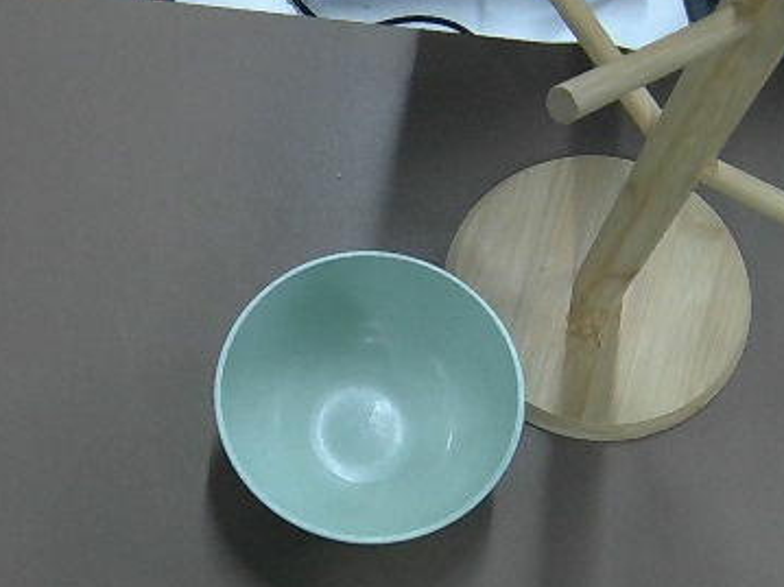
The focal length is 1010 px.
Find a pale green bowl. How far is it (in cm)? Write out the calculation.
Position in the image: (372, 382)
Endpoints: (263, 291), (474, 502)
Apparent span = sqrt((474 - 263)^2 + (502 - 291)^2) = 298 px
Physical span ≈ 13.2 cm
Distance = focal length * physical span / apparent span = 1010 * 13.2 / 298 = 44.7 cm
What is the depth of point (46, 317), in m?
0.513
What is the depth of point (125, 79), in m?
0.552
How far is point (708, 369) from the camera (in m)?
0.486
